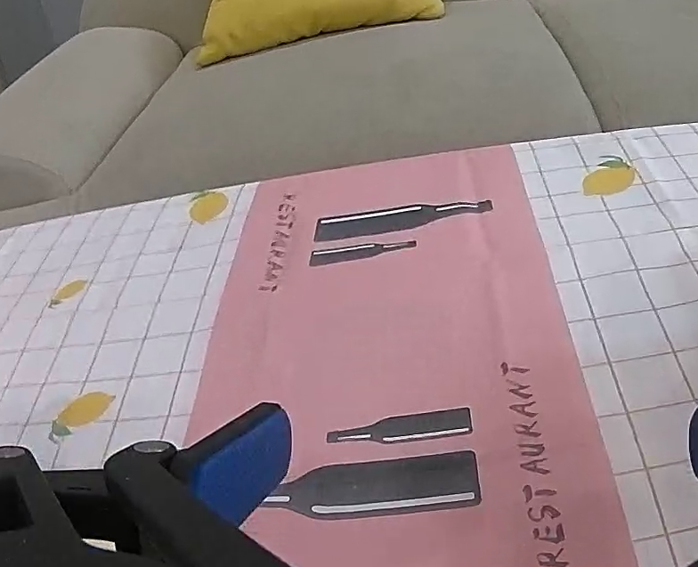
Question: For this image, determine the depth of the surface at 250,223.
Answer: The camera is 700 mm from the surface at 250,223.

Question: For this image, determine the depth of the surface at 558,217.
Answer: The camera is 591 mm from the surface at 558,217.

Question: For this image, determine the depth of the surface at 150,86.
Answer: The camera is 1199 mm from the surface at 150,86.

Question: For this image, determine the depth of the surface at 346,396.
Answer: The camera is 479 mm from the surface at 346,396.

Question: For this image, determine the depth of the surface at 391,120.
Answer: The camera is 819 mm from the surface at 391,120.

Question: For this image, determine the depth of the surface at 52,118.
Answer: The camera is 994 mm from the surface at 52,118.

